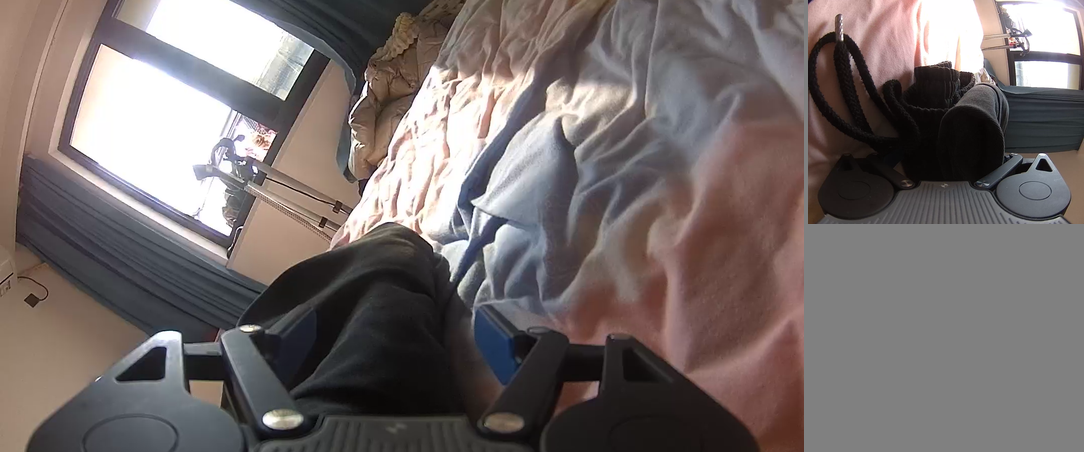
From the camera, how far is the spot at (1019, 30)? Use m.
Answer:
1.00
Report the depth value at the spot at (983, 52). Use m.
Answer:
1.46
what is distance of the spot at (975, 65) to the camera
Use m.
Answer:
0.39
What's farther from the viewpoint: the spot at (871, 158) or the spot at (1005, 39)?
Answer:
spot at (1005, 39)
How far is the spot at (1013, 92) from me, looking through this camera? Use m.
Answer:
1.43
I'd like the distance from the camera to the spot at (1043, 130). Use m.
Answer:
1.56
